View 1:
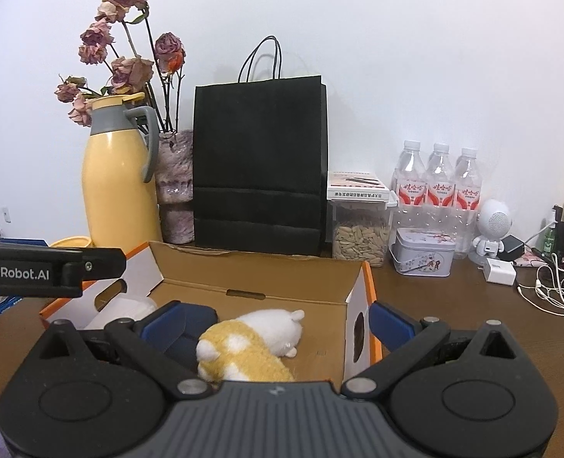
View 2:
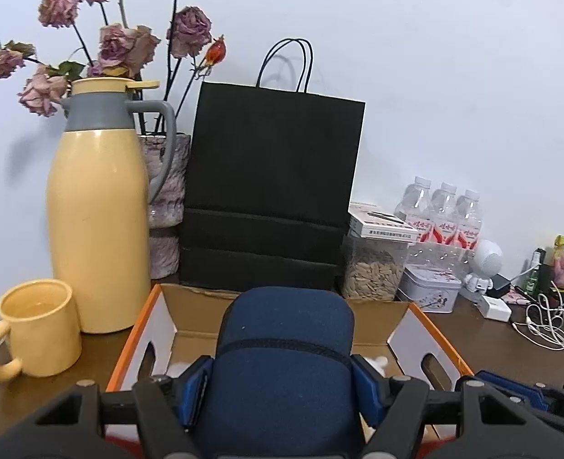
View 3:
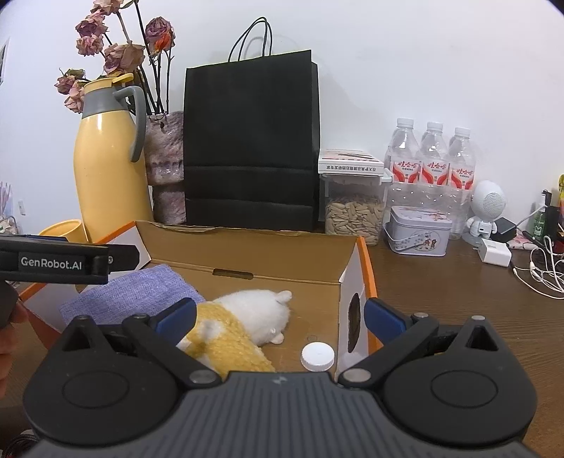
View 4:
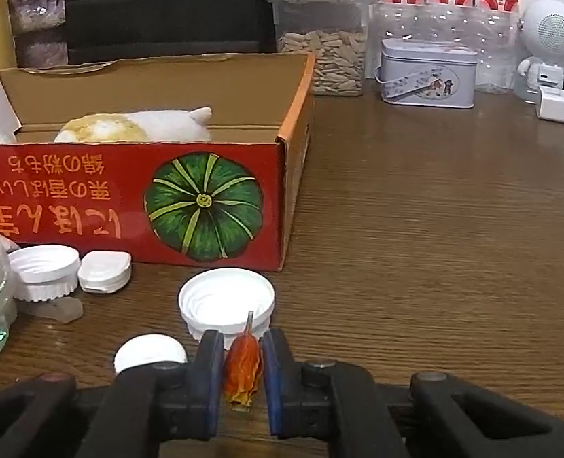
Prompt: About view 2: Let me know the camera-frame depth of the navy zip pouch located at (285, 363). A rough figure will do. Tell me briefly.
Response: About 12 centimeters from the camera.

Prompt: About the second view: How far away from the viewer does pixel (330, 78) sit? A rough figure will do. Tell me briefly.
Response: Roughly 58 centimeters.

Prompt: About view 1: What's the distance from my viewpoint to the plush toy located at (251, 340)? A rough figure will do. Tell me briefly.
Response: 24 centimeters from the camera.

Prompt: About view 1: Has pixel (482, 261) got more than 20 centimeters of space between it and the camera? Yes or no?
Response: Yes.

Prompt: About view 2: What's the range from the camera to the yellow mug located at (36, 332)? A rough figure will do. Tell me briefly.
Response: Estimated at 27 centimeters.

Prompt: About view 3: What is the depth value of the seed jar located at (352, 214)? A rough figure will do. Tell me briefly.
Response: Close to 43 centimeters.

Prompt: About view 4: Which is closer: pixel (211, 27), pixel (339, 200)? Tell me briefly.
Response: That would be pixel (339, 200).

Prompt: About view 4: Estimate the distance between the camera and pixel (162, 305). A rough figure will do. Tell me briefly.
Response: Depth: 24 centimeters.

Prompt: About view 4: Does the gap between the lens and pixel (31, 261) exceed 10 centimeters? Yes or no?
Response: Yes.

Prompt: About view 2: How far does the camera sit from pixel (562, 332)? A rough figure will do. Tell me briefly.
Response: Its depth is about 53 centimeters.

